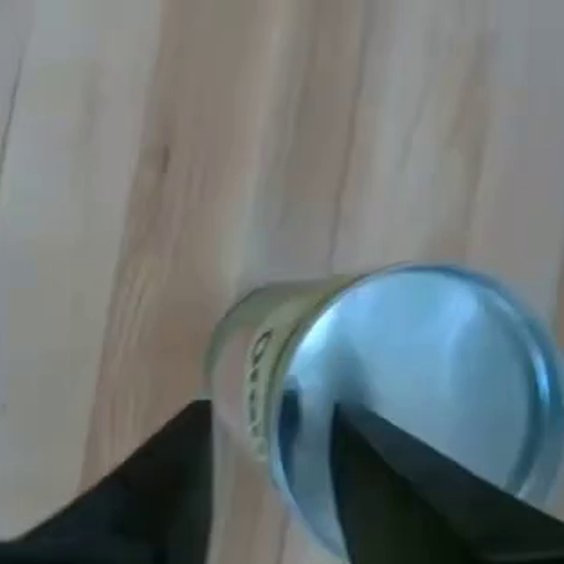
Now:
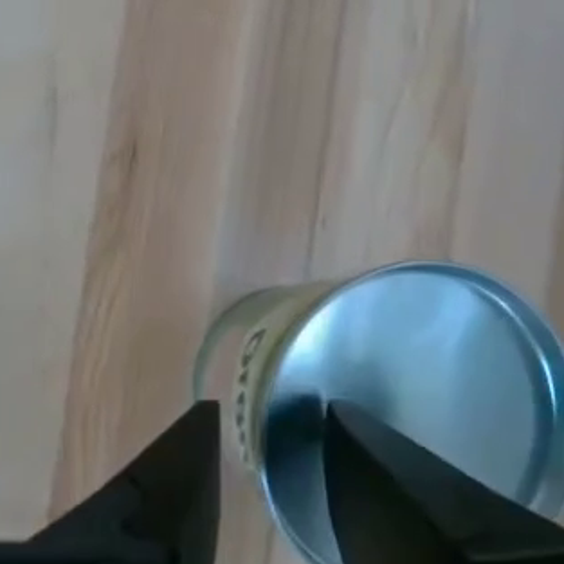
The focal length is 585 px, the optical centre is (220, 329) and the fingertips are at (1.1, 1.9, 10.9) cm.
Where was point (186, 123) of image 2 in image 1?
[218, 124]
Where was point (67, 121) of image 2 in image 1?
[105, 122]
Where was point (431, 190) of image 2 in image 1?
[449, 192]
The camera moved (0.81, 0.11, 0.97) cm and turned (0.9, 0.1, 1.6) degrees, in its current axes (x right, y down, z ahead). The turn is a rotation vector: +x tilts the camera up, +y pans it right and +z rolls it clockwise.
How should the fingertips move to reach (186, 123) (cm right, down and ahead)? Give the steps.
Same point in image 1: (218, 124)
Lens distortion: small
Without the rotation = (218, 124) rotated by (-0.9, -0.1, -1.6) degrees = (211, 134)
Disparity in x = 211 − 186 = 25 px
Pixels from centre = 211 − 220 = -9 px
Depth = (focal length × move right − pixels from centre × move ahead) ÷ disparity = (585 × 0.81 − (-9) × 0.97) ÷ 25 = (473.85 − (-8.73)) ÷ 25 = 482.58 ÷ 25 = 19.3 cm
Right of the camera = (x − centre x) × depth ÷ focal length = (186 − 220) × 19.3 ÷ 585 = -1.1 cm
Down from the camera = (y − centre y) × depth ÷ focal length = (123 − 329) × 19.3 ÷ 585 = -6.8 cm
Offset = (right, down, depth) − fingertips = (-1.1, -6.8, 19.3) − (1.1, 1.9, 10.9) = (-2.2, -8.7, 8.4) cm
Would closing now pinch that exact spot? no
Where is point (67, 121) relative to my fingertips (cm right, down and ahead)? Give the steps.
Same point in image 1: (105, 122)
Lens distortion: small
Without the rotation = (105, 122) rotated by (-0.9, -0.1, -1.6) degrees = (99, 135)
Disparity in x = 99 − 67 = 32 px
Pixels from centre = 99 − 220 = -121 px
Depth = (focal length × move right − pixels from centre × move ahead) ÷ disparity = (585 × 0.81 − (-121) × 0.97) ÷ 32 = (473.85 − (-117.37)) ÷ 32 = 591.22 ÷ 32 = 18.5 cm
Right of the camera = (x − centre x) × depth ÷ focal length = (67 − 220) × 18.5 ÷ 585 = -4.8 cm
Down from the camera = (y − centre y) × depth ÷ focal length = (121 − 329) × 18.5 ÷ 585 = -6.6 cm
Offset = (right, down, depth) − fingertips = (-4.8, -6.6, 18.5) − (1.1, 1.9, 10.9) = (-5.9, -8.5, 7.6) cm
Would closing now pinch that exact spot? no
